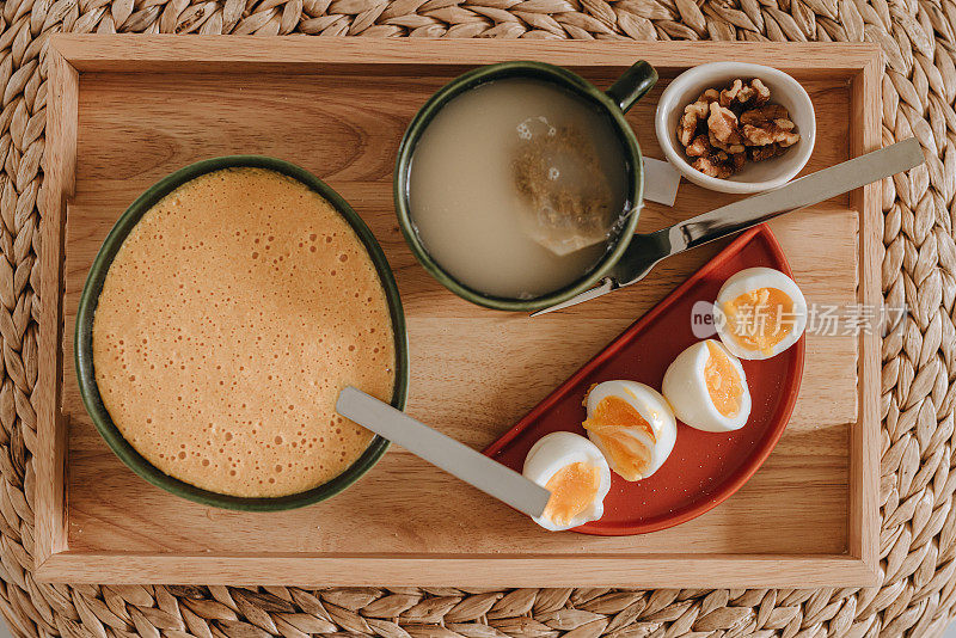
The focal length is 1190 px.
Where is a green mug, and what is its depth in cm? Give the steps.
Location: (578, 89)
Edge pixels: (418, 261), (655, 72)
Span in the image = sqrt((655 - 418)^2 + (261 - 72)^2) = 303 px
True span ≈ 14.2 cm
Depth = focal length * true span / span in the image = 1190 * 14.2 / 303 = 55.8 cm
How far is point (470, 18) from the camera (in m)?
0.641
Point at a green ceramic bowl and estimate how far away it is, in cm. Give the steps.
Location: (89, 337)
Edge pixels: (198, 163), (256, 509)
Span in the image = sqrt((256 - 198)^2 + (509 - 163)^2) = 351 px
True span ≈ 17.1 cm
Depth = focal length * true span / span in the image = 1190 * 17.1 / 351 = 58.0 cm
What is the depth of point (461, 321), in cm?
62.3
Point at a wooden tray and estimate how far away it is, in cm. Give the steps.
Location: (446, 333)
Edge pixels: (46, 256), (876, 411)
Span in the image = sqrt((876 - 46)^2 + (411 - 256)^2) = 844 px
True span ≈ 44.5 cm
Depth = focal length * true span / span in the image = 1190 * 44.5 / 844 = 62.7 cm
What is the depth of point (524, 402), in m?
0.626
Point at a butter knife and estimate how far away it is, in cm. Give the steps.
Location: (747, 216)
Edge pixels: (532, 313), (915, 145)
Span in the image = sqrt((915 - 532)^2 + (313 - 145)^2) = 418 px
True span ≈ 20.8 cm
Depth = focal length * true span / span in the image = 1190 * 20.8 / 418 = 59.2 cm
